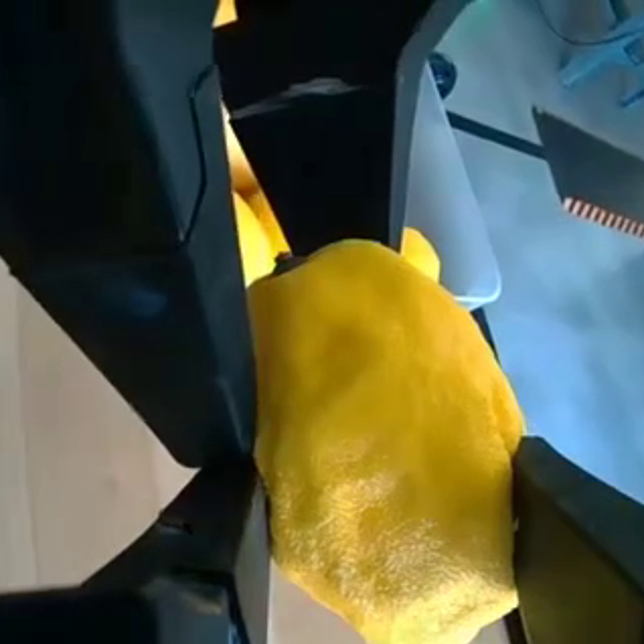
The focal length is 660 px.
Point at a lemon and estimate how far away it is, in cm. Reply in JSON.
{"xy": [389, 416], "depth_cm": 9.6}
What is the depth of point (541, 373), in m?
2.085
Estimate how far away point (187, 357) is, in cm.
8.1
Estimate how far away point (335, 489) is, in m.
0.096
